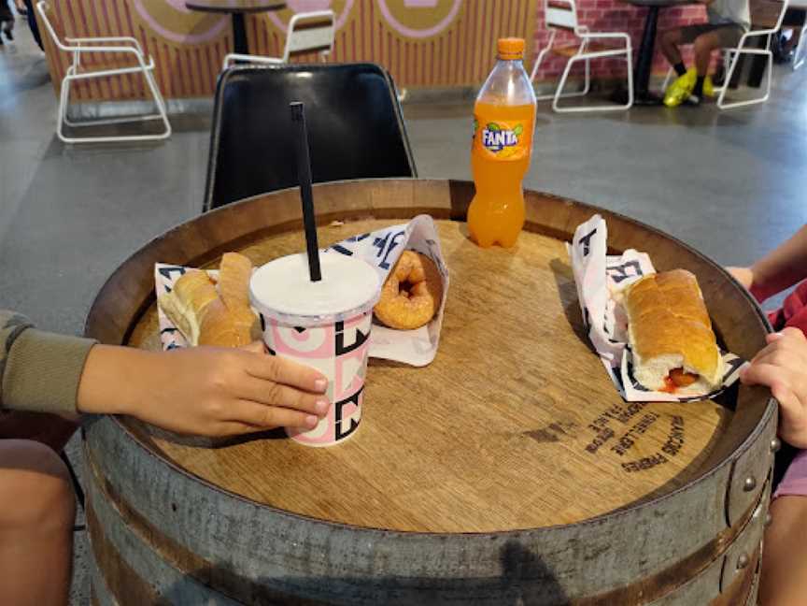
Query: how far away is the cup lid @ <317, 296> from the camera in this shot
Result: 25.4 inches
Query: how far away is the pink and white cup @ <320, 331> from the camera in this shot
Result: 25.2 inches
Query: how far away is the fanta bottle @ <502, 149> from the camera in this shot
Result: 37.3 inches
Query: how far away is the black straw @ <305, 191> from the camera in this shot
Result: 26.9 inches
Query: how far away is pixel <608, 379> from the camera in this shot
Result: 31.0 inches
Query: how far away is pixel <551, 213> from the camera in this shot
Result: 41.5 inches
